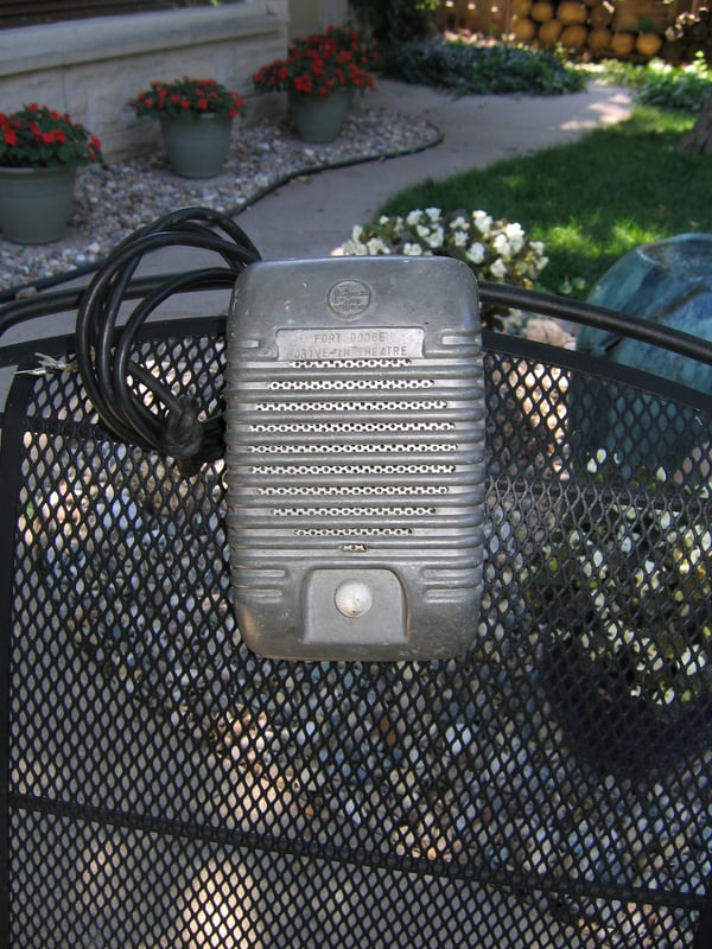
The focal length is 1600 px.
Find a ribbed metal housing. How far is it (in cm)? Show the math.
Pixel: (355, 454)
Edge pixels: (355, 262), (358, 654)
Apparent size = sqrt((358 - 355)**2 + (654 - 262)**2) = 392 px
Physical size ~ 20.7 cm
Distance = focal length * physical size / apparent size = 1600 * 20.7 / 392 = 84.5 cm
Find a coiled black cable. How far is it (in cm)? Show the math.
Pixel: (116, 341)
Edge pixels: (135, 443), (178, 210)
Apparent size = sqrt((178 - 135)**2 + (443 - 210)**2) = 237 px
Physical size ~ 12.7 cm
Distance = focal length * physical size / apparent size = 1600 * 12.7 / 237 = 85.7 cm
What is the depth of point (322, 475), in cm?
84.9
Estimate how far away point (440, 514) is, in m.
0.850
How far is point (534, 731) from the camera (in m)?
0.883
